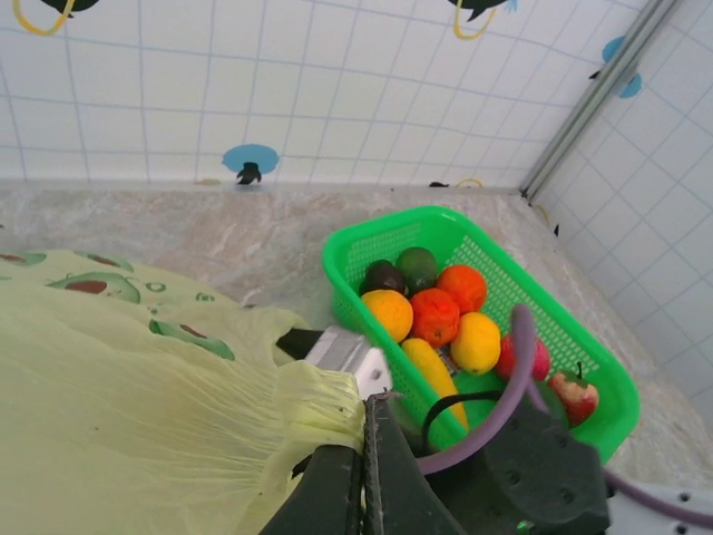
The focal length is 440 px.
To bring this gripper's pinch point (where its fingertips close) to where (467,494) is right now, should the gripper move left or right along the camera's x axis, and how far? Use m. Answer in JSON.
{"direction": "right", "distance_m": 0.053}

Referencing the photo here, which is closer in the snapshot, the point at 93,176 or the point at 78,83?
the point at 78,83

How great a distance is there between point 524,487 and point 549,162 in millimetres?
872

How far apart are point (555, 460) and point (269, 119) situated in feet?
1.96

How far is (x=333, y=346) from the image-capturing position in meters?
0.24

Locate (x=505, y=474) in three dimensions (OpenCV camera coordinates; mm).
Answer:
(70, 95, 202)

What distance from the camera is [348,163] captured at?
2.558 feet

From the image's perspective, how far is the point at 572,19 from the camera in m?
0.71

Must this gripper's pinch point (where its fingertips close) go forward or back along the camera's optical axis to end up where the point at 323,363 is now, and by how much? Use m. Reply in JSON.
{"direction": "forward", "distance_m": 0.128}

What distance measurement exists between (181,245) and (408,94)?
429 mm

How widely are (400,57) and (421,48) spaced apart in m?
0.04

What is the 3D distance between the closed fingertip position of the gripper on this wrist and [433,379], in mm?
418

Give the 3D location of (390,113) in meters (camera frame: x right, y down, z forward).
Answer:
(0.059, -0.261, 0.729)

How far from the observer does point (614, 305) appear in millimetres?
851

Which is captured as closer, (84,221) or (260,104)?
(84,221)

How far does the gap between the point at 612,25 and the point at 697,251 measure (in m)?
0.41

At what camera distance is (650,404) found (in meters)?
0.64

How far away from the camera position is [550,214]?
968mm

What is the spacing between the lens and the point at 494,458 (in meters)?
0.20

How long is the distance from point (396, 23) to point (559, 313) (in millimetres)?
459

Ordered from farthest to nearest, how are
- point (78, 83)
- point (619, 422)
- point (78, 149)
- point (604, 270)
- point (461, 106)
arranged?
point (604, 270), point (461, 106), point (78, 149), point (78, 83), point (619, 422)

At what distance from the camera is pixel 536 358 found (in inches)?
21.34

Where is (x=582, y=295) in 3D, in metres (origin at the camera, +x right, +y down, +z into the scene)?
(0.402, 0.046, 0.770)

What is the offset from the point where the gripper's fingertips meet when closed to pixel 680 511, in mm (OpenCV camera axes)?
(175, 98, 139)

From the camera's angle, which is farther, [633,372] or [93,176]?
[633,372]

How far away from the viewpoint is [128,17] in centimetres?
50.0

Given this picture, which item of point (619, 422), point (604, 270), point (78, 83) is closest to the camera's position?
point (619, 422)
